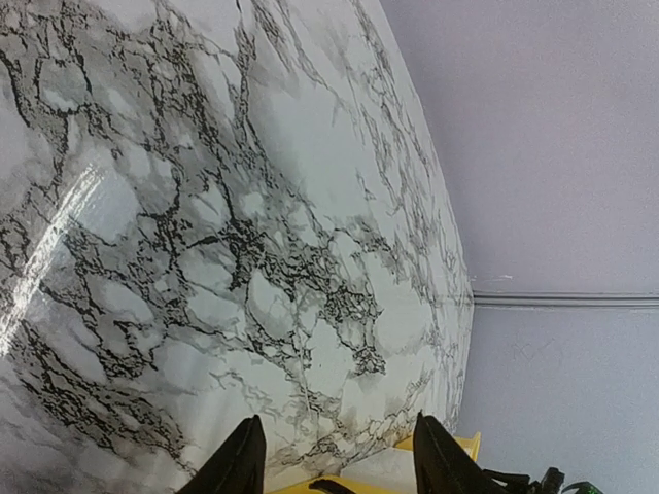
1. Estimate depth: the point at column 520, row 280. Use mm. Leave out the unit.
761
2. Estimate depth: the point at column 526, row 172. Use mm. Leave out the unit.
482
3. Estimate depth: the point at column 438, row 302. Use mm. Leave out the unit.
460
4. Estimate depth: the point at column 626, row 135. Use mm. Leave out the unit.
353
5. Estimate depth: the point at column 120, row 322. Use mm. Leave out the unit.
94
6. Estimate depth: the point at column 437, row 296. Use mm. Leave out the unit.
453
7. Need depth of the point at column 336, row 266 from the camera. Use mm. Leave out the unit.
214
